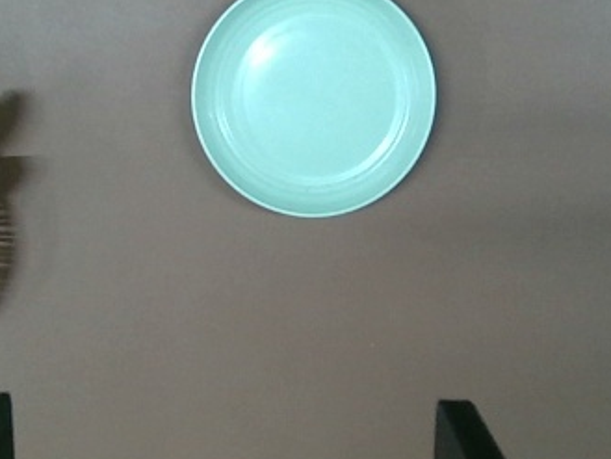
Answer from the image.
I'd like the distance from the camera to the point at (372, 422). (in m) 0.681 m
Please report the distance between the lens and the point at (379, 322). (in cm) 65.6 cm
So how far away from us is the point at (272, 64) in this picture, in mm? 597 mm
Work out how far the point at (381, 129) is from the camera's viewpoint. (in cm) 60.6 cm
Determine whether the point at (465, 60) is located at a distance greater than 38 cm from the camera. yes
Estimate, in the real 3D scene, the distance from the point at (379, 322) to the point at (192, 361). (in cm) 17.5 cm
